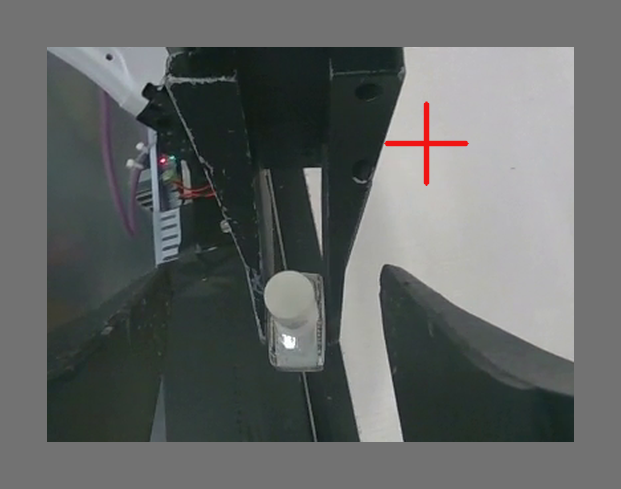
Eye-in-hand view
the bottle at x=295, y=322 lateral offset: right: 6 millimetres
